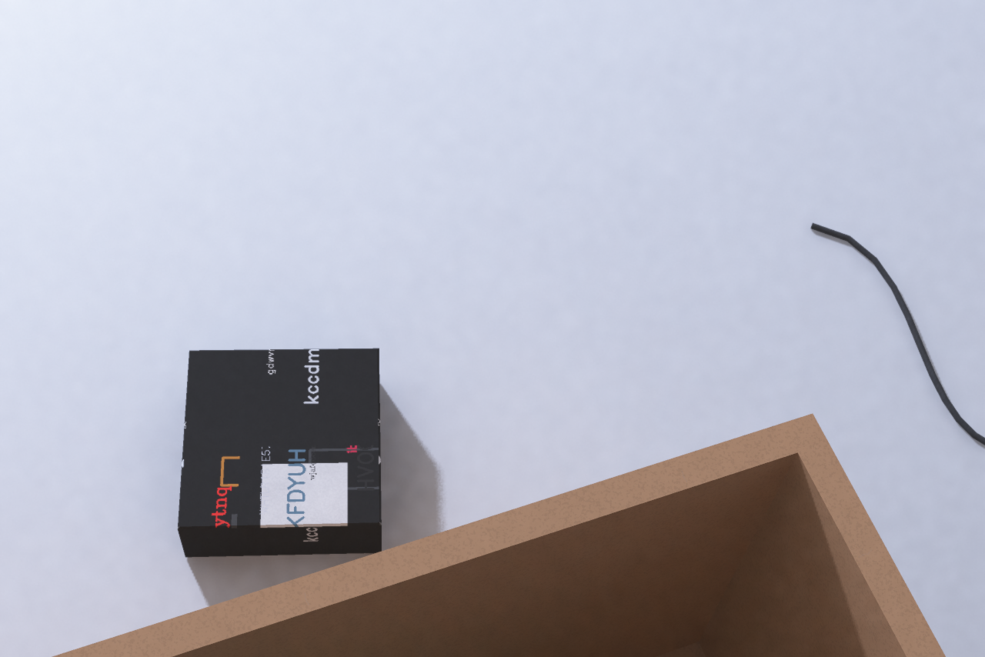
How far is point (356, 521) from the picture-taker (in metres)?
0.585

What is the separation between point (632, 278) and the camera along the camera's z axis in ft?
2.268

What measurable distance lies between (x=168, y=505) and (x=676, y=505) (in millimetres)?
251

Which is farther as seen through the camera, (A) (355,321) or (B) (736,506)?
(A) (355,321)

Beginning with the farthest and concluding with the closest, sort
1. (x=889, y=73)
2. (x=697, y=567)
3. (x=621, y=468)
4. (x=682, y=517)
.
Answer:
(x=889, y=73)
(x=621, y=468)
(x=697, y=567)
(x=682, y=517)

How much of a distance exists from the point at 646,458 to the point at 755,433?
187mm

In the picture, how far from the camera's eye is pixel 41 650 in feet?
1.902

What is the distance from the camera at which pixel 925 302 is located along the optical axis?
2.278 feet

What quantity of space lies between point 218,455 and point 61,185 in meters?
0.181

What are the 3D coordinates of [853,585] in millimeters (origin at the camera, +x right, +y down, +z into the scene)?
(108, 77, 443)

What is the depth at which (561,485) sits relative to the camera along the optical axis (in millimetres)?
632

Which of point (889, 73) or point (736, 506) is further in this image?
point (889, 73)

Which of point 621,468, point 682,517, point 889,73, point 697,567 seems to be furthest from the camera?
point 889,73

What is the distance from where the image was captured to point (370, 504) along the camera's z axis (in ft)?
1.935

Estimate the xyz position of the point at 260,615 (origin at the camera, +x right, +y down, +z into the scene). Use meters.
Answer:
(-0.065, 0.081, 0.416)

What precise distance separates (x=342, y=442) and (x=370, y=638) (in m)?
0.159

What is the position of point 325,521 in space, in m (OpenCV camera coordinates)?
(-0.066, 0.076, 0.584)

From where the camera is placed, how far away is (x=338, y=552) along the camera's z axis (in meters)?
0.607

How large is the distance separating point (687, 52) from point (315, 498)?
32.6 centimetres

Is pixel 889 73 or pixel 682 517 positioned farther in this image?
pixel 889 73

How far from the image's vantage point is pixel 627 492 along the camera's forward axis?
0.443 meters

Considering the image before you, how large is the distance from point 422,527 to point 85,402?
6.17 inches

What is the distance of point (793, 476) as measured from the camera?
1.516ft
